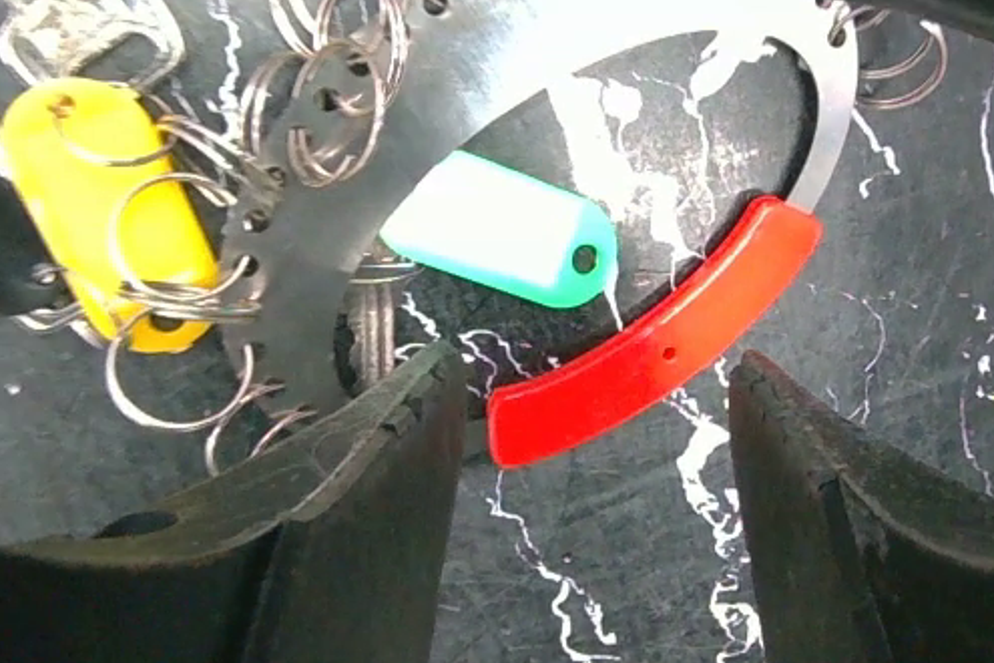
To set a cup at the far right of the pair in the image, next to which object should it go, the yellow key seen at column 75, row 125 or the red plastic segment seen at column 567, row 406?
the red plastic segment
If the items were listed from top to bottom as they appear in the image, would the small green tag seen at column 488, row 226 come before the yellow key seen at column 75, row 125?
no
If pixels are streamed from the bottom row upward, does the red plastic segment arrive after the yellow key seen at column 75, row 125?
no
Moving the small green tag seen at column 488, row 226 only sideways to close the gap with the yellow key seen at column 75, row 125, does it go left or right?
left
